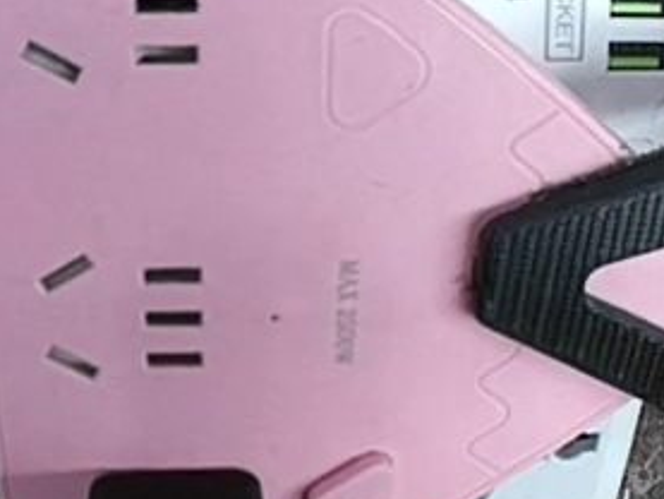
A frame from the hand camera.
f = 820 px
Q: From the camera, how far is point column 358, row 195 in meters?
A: About 0.107 metres.
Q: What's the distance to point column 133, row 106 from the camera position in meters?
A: Close to 0.098 metres.
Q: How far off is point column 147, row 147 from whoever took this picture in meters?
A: The depth is 0.100 metres.
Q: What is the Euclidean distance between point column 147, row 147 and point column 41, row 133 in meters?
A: They're about 0.014 metres apart.
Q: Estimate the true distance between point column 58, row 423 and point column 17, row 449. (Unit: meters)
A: Estimated: 0.008 metres.
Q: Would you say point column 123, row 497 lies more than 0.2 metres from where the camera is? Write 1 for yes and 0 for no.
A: 0
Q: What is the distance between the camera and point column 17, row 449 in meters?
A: About 0.114 metres from the camera.
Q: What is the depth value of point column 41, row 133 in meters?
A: Point column 41, row 133 sits about 0.097 metres away.
